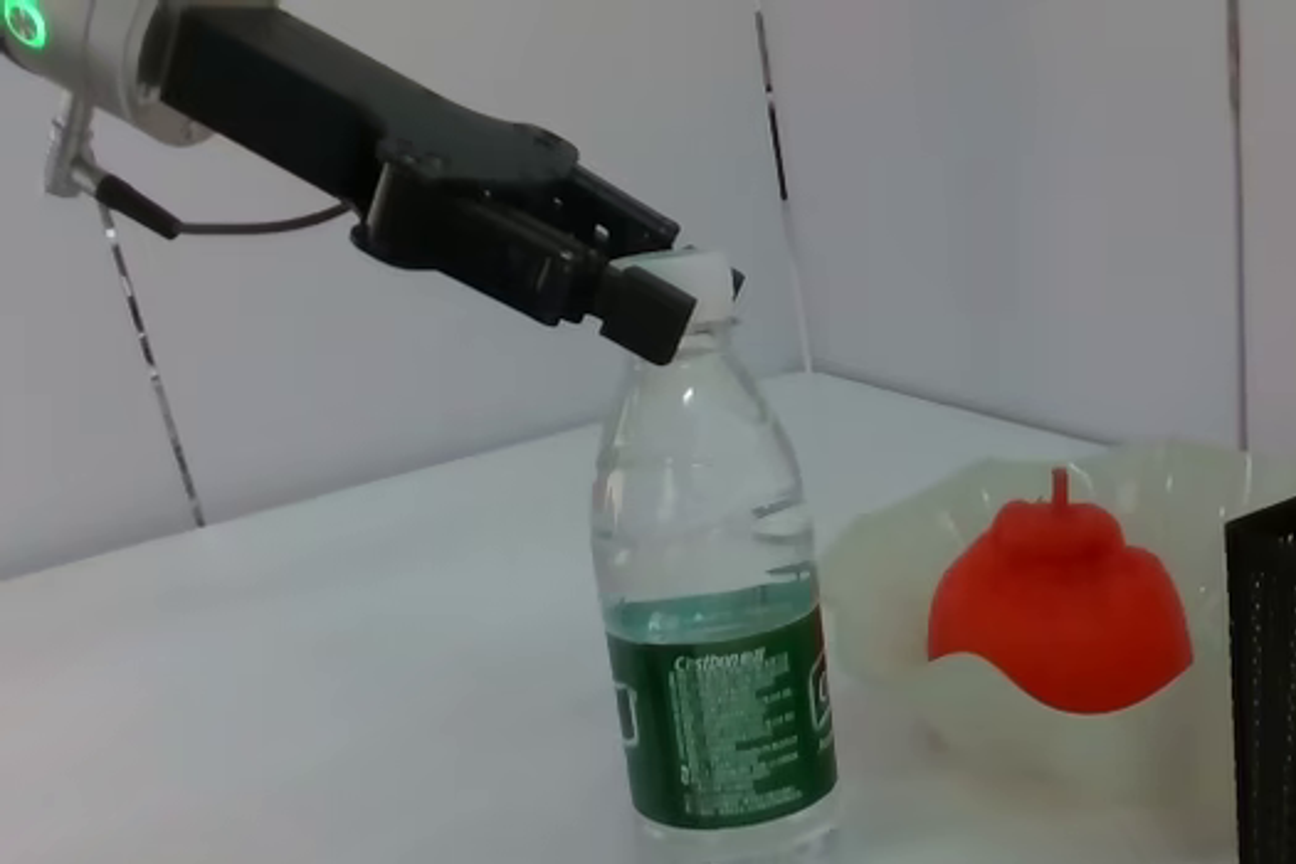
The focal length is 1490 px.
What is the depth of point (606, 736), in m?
0.54
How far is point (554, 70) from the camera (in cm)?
90.3
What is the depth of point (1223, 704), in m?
0.41
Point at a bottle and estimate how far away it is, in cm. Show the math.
Position in the image: (704, 556)
Edge pixels: (603, 597), (813, 567)
Span in the image = √((813 − 603)² + (597 − 567)²) = 212 px
Actual span ≈ 5.7 cm
Distance = focal length × actual span / span in the image = 1490 × 5.7 / 212 = 40.1 cm
